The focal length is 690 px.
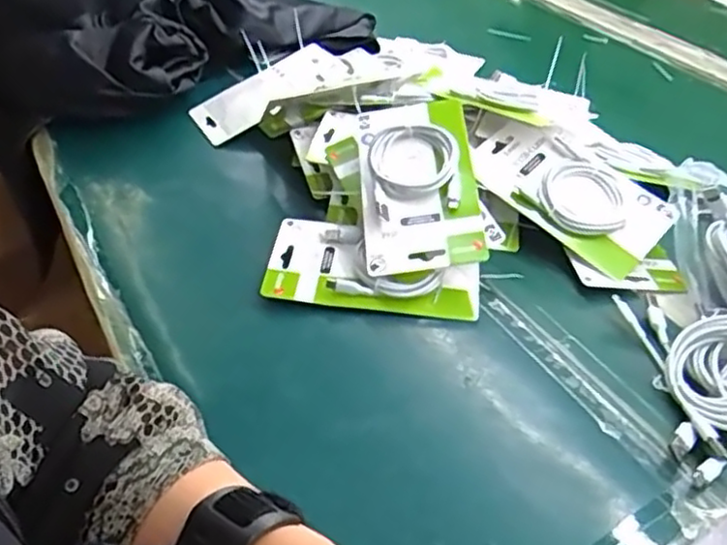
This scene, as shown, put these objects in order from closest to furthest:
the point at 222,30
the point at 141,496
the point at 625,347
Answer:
the point at 141,496 < the point at 625,347 < the point at 222,30

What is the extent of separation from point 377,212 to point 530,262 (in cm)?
14.6

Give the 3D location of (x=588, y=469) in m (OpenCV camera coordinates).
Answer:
(0.150, 0.131, 0.462)

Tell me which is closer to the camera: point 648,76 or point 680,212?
point 680,212

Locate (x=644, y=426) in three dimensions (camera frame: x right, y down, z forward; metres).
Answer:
(0.195, 0.107, 0.480)

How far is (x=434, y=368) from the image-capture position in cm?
53.1

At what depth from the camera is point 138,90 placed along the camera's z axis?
79.6cm

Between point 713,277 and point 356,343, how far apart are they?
30.3 centimetres

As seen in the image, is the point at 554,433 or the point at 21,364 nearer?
the point at 21,364

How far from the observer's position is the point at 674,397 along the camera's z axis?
492 mm

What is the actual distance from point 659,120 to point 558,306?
577mm

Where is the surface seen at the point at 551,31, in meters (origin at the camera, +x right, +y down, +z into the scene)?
(0.331, -0.425, 1.206)

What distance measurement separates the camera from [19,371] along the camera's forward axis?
32.5cm

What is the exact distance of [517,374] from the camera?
52.4cm

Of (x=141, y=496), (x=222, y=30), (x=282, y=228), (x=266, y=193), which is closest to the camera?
(x=141, y=496)

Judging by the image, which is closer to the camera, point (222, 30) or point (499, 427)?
point (499, 427)

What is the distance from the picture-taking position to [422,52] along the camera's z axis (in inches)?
38.59

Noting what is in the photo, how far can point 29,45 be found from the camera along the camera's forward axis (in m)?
0.805

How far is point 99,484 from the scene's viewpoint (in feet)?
1.046

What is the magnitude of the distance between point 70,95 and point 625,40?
2.676 feet

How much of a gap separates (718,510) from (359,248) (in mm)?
329

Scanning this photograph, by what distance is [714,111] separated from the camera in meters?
0.952

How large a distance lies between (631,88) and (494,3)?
0.519 meters
